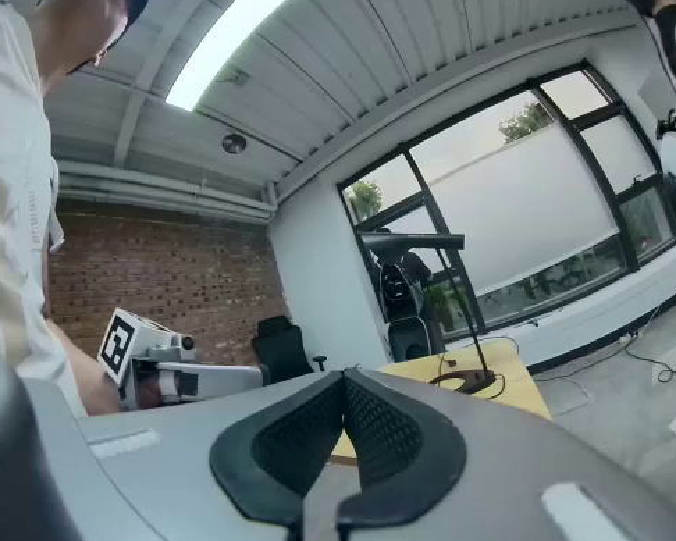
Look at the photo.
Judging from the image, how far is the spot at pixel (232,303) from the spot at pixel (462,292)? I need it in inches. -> 92.0in.
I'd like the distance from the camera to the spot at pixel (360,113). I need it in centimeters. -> 189.6cm.
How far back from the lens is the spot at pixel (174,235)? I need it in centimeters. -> 180.8cm.
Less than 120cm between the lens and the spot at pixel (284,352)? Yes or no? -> No.
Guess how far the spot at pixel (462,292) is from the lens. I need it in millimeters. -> 1825mm.
